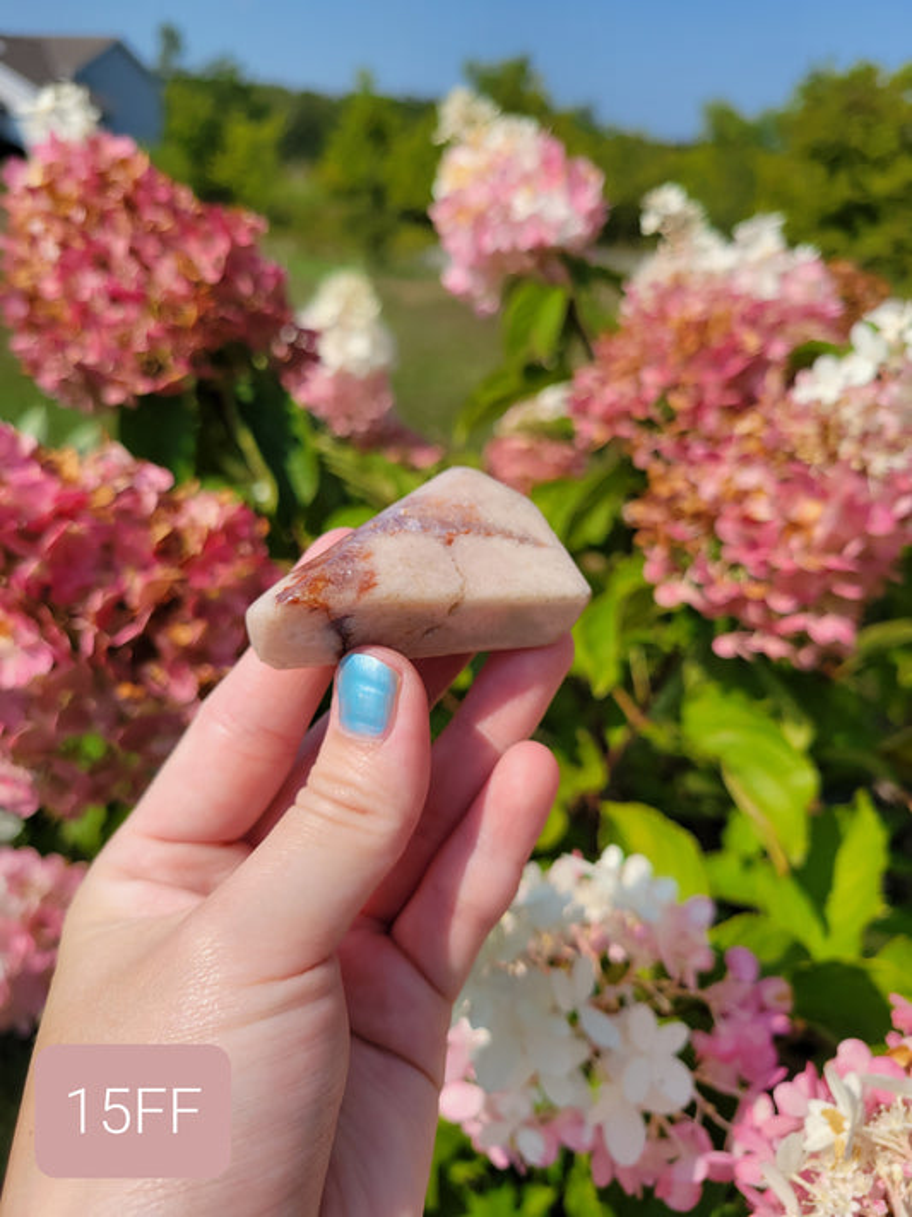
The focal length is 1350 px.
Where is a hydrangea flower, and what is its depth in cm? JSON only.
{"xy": [609, 1031], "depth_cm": 44.3}
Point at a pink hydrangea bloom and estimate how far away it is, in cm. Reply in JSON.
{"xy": [509, 201], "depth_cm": 79.8}
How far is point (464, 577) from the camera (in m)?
0.435
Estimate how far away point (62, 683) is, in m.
0.515
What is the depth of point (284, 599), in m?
0.398
